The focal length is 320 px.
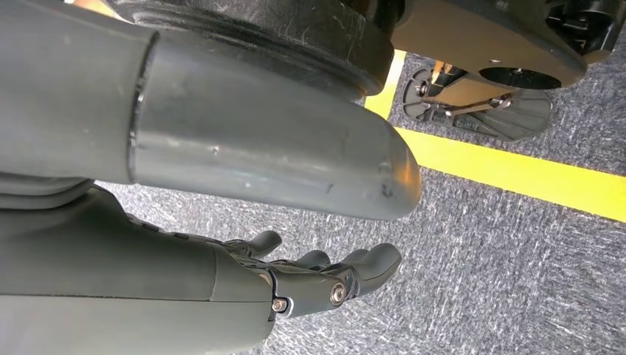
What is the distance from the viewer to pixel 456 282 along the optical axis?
507 mm

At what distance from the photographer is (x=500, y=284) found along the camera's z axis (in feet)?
1.545

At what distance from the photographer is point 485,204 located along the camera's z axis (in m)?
0.481

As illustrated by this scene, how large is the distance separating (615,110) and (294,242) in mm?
560

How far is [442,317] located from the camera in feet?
1.706

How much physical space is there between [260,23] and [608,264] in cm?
52.6

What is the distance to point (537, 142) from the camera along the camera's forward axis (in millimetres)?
441

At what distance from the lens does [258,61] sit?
9.6 centimetres

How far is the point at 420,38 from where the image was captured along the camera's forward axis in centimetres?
15.4

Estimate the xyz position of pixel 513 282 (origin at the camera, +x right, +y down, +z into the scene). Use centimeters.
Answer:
(29.5, 14.8, 46.2)

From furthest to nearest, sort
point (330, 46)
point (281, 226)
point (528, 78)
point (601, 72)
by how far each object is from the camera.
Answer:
point (281, 226)
point (601, 72)
point (528, 78)
point (330, 46)

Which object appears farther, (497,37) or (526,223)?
(526,223)

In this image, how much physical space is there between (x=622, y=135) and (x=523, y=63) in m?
0.358

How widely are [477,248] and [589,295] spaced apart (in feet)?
0.456

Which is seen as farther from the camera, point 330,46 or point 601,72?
point 601,72

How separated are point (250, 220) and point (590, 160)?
63.9 cm

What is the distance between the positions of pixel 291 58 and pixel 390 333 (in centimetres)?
58.9

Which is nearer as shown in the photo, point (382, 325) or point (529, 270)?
point (529, 270)

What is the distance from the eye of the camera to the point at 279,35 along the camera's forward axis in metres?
0.087

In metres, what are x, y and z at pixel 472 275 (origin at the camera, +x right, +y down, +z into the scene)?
(0.251, 0.146, 0.493)

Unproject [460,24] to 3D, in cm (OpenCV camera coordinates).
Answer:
(6.0, -6.4, 12.7)

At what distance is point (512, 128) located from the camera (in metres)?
0.447

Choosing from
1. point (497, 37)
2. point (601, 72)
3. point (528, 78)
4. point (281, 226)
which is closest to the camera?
point (497, 37)
